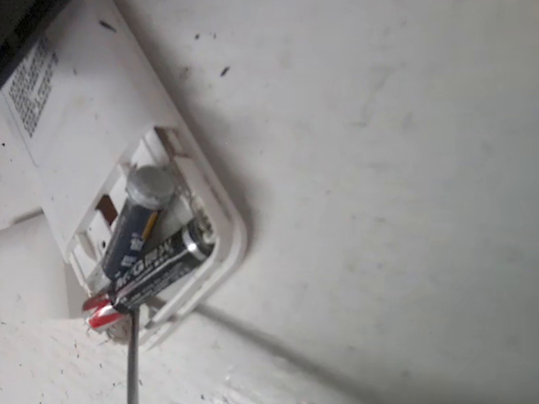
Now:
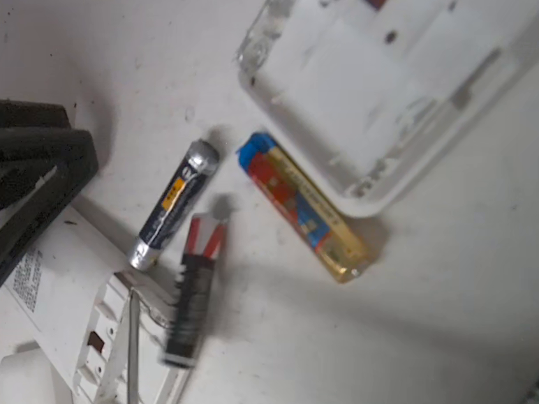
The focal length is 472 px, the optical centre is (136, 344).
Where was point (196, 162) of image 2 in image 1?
out of view
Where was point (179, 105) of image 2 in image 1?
out of view
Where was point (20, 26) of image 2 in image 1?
out of view
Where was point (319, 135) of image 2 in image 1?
out of view
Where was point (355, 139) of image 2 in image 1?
out of view
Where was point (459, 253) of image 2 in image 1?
out of view
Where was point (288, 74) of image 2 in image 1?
out of view
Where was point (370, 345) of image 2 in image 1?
out of view
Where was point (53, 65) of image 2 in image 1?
out of view
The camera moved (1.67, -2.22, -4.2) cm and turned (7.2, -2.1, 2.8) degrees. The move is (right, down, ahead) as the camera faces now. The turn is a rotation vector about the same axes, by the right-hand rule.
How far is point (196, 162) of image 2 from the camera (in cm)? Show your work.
In image 1: out of view, so can't triangulate
Depth by eye ~ 13.5 cm
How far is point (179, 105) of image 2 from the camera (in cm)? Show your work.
In image 1: out of view, so can't triangulate
Depth by eye ~ 14.6 cm
